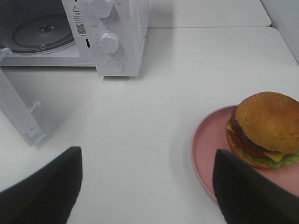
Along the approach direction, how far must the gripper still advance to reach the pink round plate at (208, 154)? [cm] Around 22.7 centimetres forward.
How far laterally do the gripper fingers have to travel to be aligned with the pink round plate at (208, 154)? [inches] About 4.0 inches right.
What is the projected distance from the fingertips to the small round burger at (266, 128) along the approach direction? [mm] 179 millimetres.
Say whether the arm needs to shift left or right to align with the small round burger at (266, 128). Right, I think.
